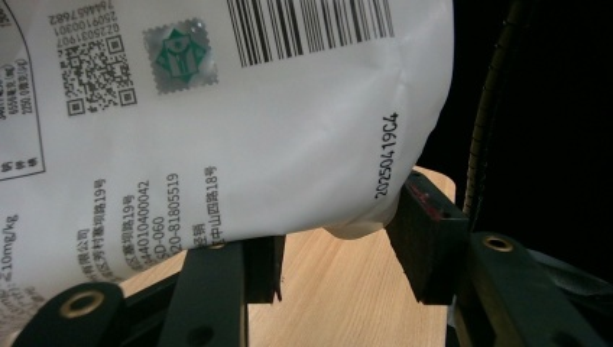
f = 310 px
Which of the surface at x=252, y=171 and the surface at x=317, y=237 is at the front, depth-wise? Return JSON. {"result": "surface at x=252, y=171"}
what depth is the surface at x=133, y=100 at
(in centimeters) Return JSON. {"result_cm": 7.5}
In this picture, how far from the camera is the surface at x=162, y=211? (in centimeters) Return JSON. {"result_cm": 7.5}
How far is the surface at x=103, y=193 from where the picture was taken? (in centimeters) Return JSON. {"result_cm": 7.7}
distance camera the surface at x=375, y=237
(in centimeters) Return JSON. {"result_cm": 28.4}
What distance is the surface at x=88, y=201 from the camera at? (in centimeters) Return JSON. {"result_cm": 7.7}
